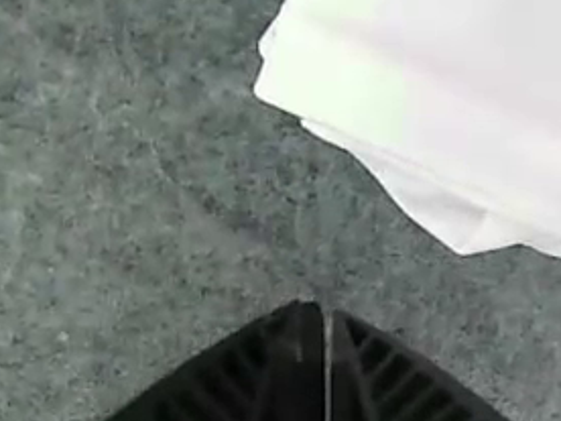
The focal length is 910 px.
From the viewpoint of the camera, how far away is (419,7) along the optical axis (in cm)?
15.3

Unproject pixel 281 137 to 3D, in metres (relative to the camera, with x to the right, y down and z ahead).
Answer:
(0.000, -0.018, 0.223)

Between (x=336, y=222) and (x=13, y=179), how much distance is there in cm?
8.0

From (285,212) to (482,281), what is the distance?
0.05 m

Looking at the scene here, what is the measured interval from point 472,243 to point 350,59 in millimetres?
41

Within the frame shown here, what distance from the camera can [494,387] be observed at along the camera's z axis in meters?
0.25

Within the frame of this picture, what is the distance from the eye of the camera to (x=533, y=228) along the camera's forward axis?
6.36 inches

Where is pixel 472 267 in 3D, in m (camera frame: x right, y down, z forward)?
(0.049, 0.015, 0.233)

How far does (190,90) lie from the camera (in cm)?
22.0

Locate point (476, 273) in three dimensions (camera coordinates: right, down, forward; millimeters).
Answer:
(51, 16, 233)

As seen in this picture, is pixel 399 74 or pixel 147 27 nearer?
pixel 399 74

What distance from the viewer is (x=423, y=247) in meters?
0.23

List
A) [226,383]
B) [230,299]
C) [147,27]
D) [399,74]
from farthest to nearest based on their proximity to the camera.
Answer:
[230,299] > [147,27] > [399,74] > [226,383]

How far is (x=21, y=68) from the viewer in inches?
8.73

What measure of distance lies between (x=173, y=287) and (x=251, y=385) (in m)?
0.13

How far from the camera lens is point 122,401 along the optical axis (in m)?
0.26

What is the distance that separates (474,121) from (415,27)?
0.064 feet

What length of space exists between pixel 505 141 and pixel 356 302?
92 millimetres

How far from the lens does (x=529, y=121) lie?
0.16 metres

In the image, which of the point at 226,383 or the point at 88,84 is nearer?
the point at 226,383

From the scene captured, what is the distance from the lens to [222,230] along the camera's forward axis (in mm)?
235

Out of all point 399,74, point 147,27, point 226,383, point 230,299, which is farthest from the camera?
point 230,299

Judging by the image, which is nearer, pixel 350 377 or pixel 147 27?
pixel 350 377
